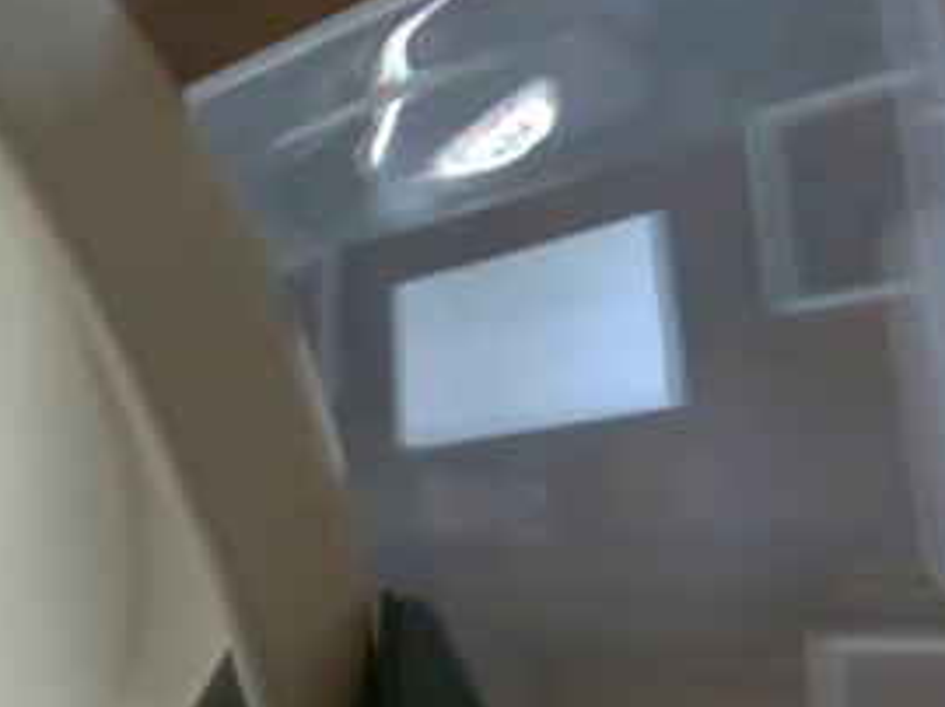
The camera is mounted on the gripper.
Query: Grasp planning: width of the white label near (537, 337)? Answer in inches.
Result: 2.7 in
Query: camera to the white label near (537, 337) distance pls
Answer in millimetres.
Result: 442 mm
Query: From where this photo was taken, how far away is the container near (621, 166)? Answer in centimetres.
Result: 43.1 cm
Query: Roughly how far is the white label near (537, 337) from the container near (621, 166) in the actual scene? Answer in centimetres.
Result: 7.3 cm
